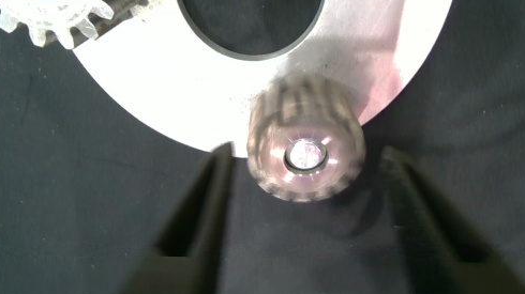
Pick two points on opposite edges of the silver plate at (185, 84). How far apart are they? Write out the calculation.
Actual size ≈ 12.5 cm
Edges: (84, 65), (420, 65)
Size in the image = 420 - 84 = 336 px
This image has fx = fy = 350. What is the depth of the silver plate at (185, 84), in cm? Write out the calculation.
Depth = focal length * actual size / size in the image = 350 * 12.5 / 336 = 13.0 cm
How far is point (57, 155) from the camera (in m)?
0.158
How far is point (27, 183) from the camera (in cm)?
16.7
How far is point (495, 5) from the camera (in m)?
0.125
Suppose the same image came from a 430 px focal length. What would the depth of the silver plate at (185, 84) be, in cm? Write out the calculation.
Depth = focal length * actual size / size in the image = 430 * 12.5 / 336 = 16.0 cm
